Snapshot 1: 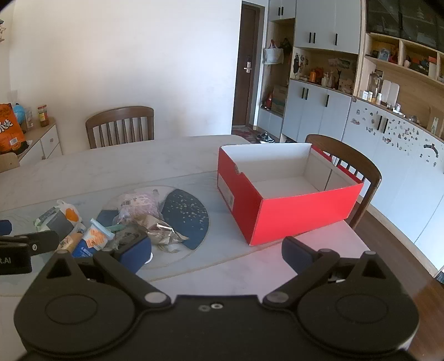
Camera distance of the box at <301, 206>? 34.0 centimetres
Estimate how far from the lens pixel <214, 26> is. 107.7 centimetres
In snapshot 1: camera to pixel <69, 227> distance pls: 33.5 centimetres
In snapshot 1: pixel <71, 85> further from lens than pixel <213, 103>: No
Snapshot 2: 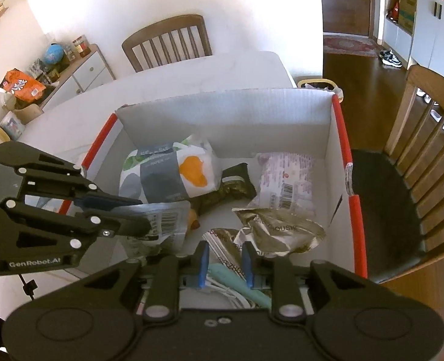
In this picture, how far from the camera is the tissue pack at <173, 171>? 23.3 centimetres
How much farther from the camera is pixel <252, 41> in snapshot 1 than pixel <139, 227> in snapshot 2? 244.5 centimetres
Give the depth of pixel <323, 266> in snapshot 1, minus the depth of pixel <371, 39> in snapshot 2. -188.3 centimetres
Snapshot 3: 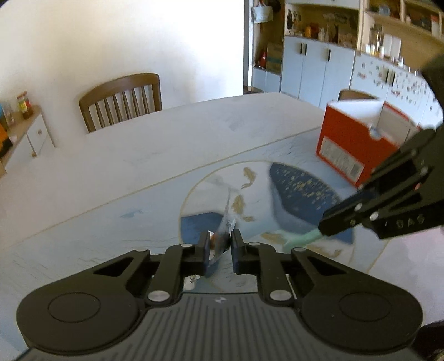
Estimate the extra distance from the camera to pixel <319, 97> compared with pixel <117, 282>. 198.2 centimetres
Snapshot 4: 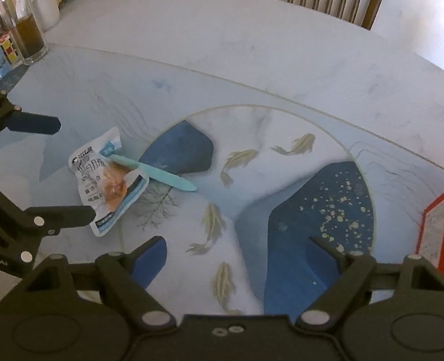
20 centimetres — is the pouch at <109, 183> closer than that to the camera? No
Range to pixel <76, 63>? 37.7 centimetres
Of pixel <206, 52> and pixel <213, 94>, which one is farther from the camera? Pixel <206, 52>
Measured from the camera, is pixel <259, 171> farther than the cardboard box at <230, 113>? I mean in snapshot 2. Yes
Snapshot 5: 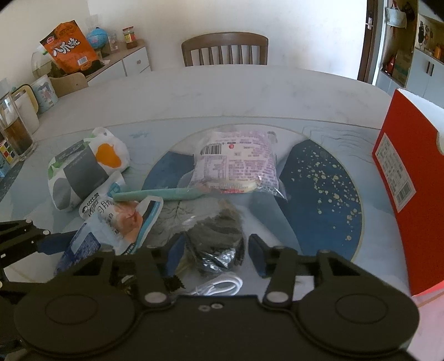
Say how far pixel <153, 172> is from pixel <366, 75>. 331.2 centimetres
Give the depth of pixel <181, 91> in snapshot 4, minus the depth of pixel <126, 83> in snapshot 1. -78.0 centimetres
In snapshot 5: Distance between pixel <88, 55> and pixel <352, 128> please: 85.1 centimetres
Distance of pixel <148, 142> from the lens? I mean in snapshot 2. 31.6 centimetres
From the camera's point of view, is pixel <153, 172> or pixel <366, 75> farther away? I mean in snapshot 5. Pixel <366, 75>
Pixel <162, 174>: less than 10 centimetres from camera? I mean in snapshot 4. No
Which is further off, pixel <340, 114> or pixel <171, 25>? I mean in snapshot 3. Pixel <171, 25>
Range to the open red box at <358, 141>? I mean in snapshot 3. 28.0 centimetres
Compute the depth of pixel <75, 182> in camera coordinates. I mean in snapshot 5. 20.2 centimetres
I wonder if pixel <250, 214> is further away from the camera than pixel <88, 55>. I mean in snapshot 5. No
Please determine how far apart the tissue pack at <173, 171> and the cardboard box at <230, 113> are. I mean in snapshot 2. 9.3 centimetres
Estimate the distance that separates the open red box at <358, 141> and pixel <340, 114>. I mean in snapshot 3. 5.6 centimetres
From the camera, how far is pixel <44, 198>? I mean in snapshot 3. 29.8 centimetres
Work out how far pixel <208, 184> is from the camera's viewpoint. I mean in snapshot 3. 32.1 centimetres
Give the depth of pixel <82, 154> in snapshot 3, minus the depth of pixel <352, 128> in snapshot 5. 12.2 centimetres
